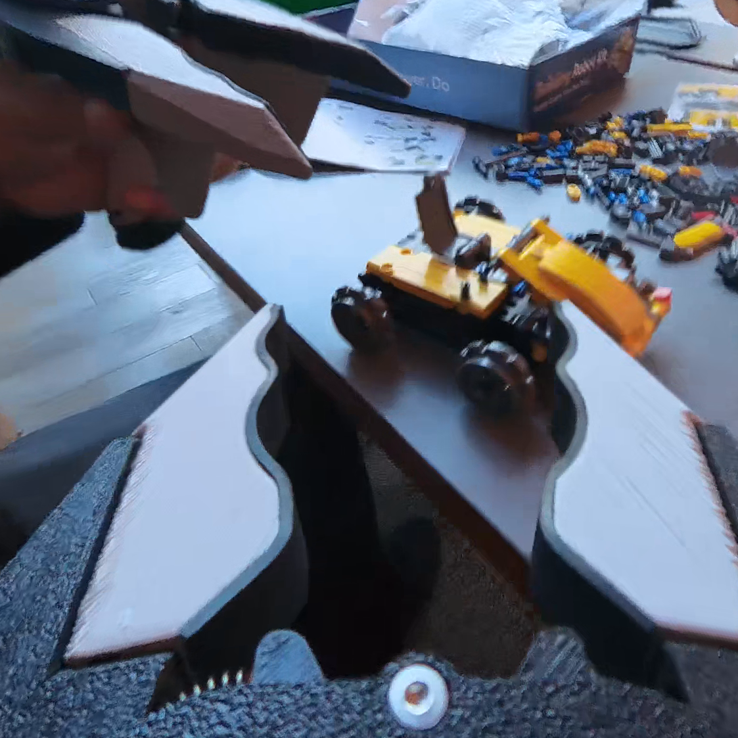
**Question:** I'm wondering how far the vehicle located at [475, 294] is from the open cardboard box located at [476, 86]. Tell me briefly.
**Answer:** I get 309 millimeters.

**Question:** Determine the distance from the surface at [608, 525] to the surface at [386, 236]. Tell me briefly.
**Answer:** Approximately 323 millimeters.

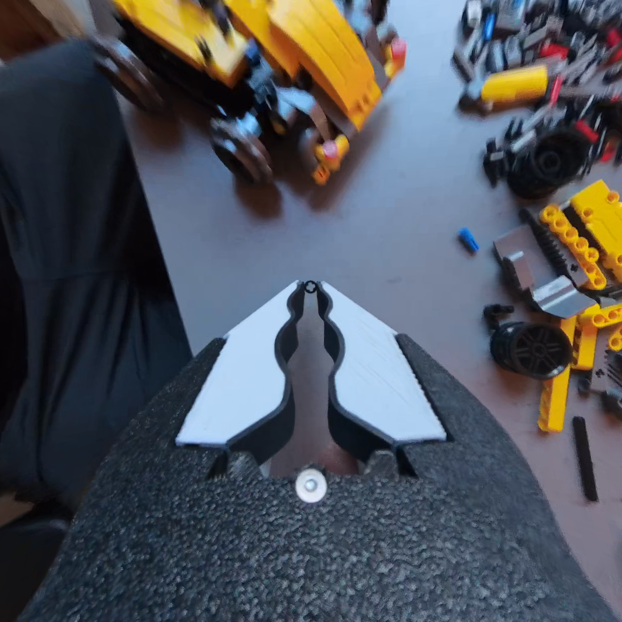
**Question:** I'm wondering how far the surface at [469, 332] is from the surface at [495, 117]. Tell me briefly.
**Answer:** I get 135 millimeters.

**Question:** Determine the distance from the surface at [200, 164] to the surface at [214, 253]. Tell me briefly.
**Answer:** Approximately 59 millimeters.

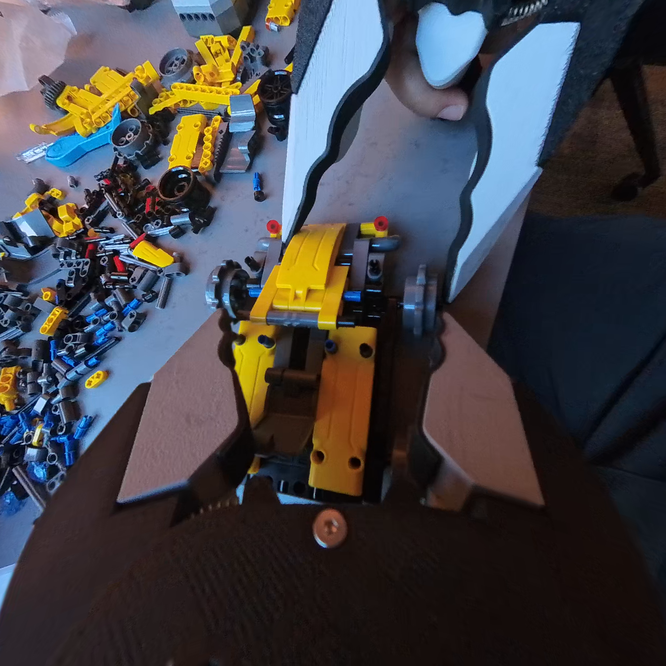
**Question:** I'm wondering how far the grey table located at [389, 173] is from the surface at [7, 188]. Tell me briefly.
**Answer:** I get 375 millimeters.

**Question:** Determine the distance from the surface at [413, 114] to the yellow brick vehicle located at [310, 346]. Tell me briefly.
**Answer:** Approximately 190 millimeters.

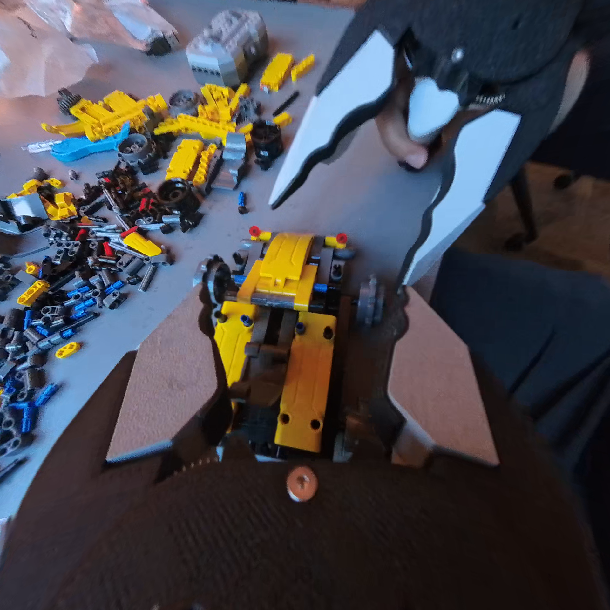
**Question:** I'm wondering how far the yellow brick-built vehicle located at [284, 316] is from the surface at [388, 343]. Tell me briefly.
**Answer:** I get 80 millimeters.

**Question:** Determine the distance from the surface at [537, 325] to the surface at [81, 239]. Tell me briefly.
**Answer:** Approximately 457 millimeters.

